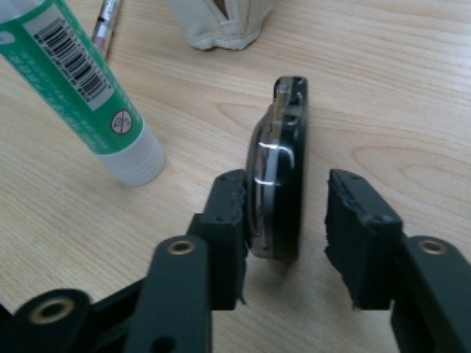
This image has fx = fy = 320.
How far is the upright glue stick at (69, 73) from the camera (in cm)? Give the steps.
Real span ~ 2.3 cm
Edges: (44, 98), (96, 48)
Span in the image = sqrt((96 - 44)**2 + (98 - 48)**2) = 72 px
Distance = focal length * real span / span in the image = 320 * 2.3 / 72 = 10.2 cm
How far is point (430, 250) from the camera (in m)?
0.067
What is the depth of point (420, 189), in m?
0.129
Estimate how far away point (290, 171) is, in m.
0.082
